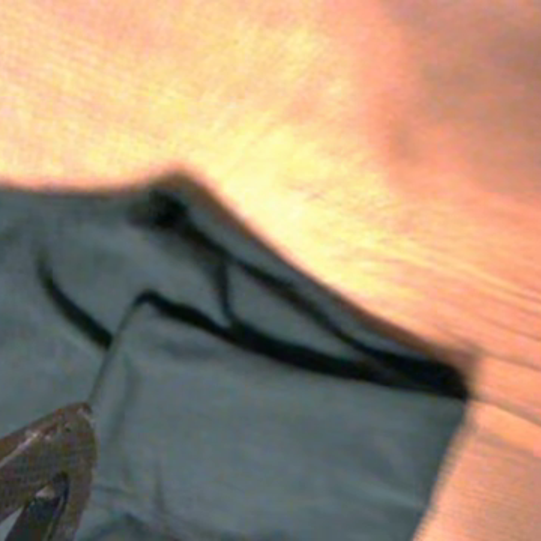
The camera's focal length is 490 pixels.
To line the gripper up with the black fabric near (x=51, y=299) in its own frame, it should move 6.1 inches to the left and 2.1 inches down.
